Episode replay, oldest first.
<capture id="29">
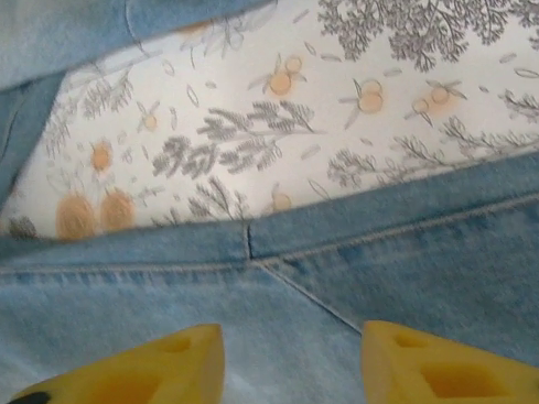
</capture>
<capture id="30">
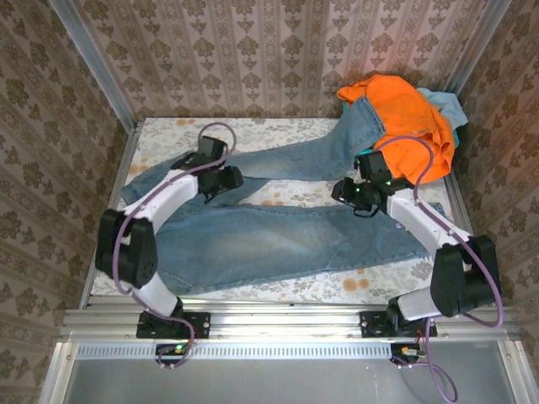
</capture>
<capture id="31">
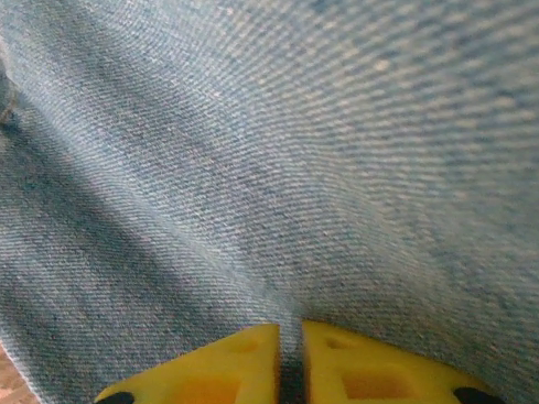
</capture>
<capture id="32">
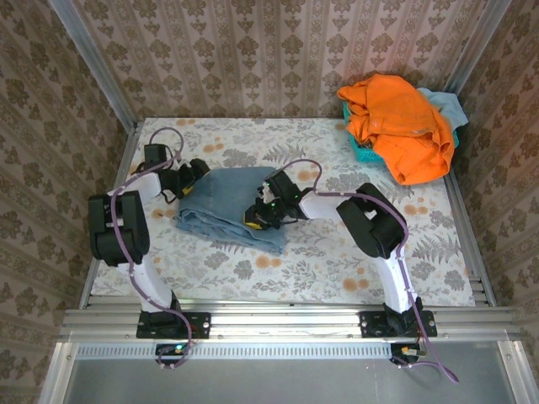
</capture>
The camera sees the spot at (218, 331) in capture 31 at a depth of 10.3 cm.
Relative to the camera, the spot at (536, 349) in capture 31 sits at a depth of 6.1 cm.
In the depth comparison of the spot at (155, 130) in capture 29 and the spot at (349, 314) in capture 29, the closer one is the spot at (349, 314) in capture 29.
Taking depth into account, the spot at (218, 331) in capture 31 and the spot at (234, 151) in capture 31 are 4.3 cm apart.
